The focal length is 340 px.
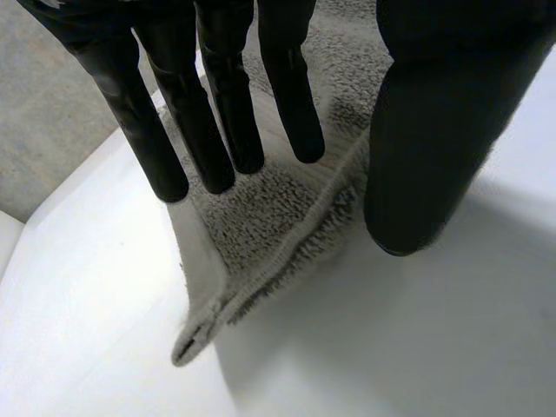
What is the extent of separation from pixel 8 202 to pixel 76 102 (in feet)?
0.714

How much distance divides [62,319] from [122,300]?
2.98 inches

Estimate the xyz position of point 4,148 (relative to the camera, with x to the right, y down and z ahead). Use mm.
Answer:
(-463, -107, 571)

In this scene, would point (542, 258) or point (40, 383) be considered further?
point (40, 383)

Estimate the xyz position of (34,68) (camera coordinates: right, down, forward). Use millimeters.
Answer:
(-395, -232, 547)

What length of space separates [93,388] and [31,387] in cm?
7.6

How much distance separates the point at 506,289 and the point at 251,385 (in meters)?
0.087

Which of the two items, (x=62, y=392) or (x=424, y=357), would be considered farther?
(x=62, y=392)

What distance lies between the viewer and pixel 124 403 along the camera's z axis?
15.3 centimetres

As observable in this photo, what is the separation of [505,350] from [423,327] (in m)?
0.020

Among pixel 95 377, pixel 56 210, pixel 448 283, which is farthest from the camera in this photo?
pixel 56 210

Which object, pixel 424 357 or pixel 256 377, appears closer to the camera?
pixel 424 357

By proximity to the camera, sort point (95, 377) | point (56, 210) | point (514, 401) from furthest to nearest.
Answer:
point (56, 210)
point (95, 377)
point (514, 401)

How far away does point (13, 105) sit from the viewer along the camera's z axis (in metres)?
0.554

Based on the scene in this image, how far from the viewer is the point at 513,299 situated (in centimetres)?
9.0

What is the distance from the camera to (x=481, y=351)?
88 mm

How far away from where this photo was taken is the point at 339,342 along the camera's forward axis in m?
0.111

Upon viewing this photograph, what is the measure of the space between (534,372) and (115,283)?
227mm

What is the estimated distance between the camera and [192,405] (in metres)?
0.130

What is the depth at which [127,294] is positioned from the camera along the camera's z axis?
210mm

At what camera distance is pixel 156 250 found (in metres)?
0.220

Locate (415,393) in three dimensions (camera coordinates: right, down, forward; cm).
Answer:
(3.7, 4.9, 9.1)

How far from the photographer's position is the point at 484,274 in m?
0.098
